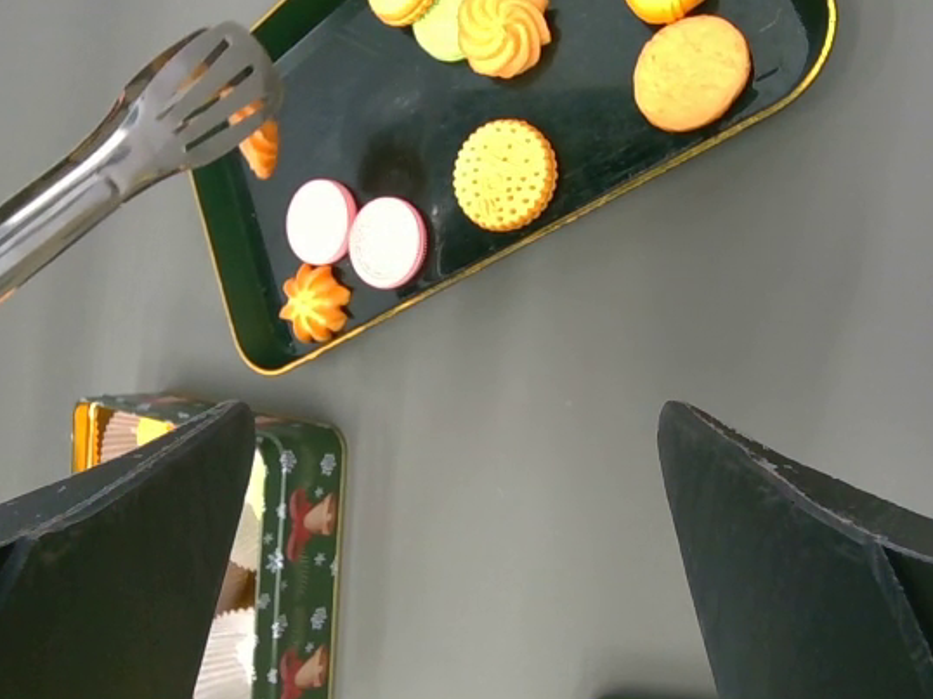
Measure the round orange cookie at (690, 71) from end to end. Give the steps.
True span ≈ 4.1 cm
Edges: (654, 35), (727, 109)
Span in the image = √((727 − 654)² + (109 − 35)²) = 104 px
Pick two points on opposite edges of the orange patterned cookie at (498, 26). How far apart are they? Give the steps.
True span ≈ 3.8 cm
Edges: (460, 26), (547, 26)
Span in the image = 547 − 460 = 87 px
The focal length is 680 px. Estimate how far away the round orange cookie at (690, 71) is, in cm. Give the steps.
Depth = focal length × true span ÷ span in the image = 680 × 4.1 ÷ 104 = 26.8 cm
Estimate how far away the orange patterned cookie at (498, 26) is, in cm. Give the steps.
Depth = focal length × true span ÷ span in the image = 680 × 3.8 ÷ 87 = 29.7 cm
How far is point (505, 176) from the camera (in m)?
0.293
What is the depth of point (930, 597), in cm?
6.3
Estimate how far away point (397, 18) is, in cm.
32.0
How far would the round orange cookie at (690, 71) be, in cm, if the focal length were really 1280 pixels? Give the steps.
Depth = focal length × true span ÷ span in the image = 1280 × 4.1 ÷ 104 = 50.5 cm
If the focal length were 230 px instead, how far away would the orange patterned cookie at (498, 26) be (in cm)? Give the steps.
Depth = focal length × true span ÷ span in the image = 230 × 3.8 ÷ 87 = 10.0 cm
